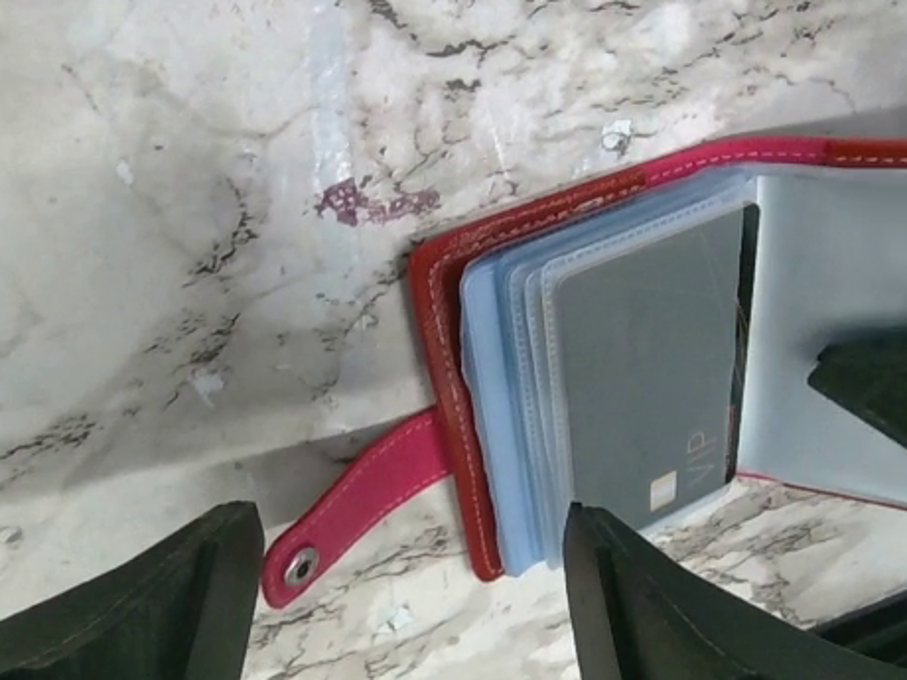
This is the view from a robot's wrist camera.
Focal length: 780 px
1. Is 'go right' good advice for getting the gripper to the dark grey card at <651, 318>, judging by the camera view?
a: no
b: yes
b
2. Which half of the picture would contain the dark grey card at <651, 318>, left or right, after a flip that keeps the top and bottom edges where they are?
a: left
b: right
a
